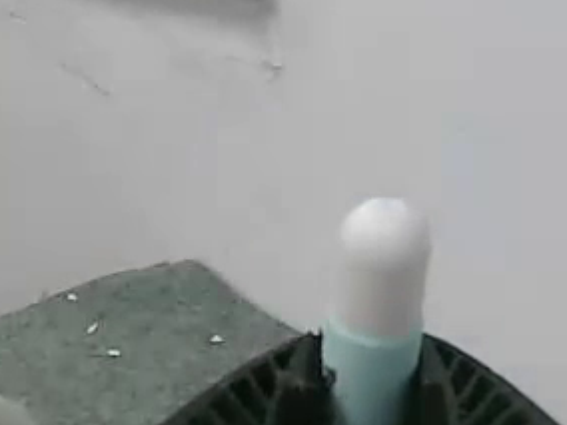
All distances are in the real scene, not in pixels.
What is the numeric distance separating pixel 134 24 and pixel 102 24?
45 millimetres

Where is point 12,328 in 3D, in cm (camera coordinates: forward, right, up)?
(66.2, -18.3, -7.9)

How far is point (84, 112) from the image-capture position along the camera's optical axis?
827mm

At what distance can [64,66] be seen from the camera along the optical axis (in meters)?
0.83

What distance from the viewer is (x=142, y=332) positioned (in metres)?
0.65

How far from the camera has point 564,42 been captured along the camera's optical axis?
0.44m

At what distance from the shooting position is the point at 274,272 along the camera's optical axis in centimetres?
68.7

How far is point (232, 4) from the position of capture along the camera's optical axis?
635 mm

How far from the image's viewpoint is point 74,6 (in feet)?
2.59

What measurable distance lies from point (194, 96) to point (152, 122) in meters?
0.07

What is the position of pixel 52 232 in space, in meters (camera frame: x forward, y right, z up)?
(0.928, -0.221, -0.019)

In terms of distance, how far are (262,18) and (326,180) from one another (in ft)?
0.39

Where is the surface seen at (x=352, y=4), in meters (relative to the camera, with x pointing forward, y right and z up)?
(0.547, 0.041, 0.127)

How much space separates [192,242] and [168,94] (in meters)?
0.12

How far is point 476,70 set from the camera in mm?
488

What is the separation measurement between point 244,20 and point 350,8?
0.343ft

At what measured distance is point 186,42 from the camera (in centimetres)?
68.7

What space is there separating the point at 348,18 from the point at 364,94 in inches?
1.88
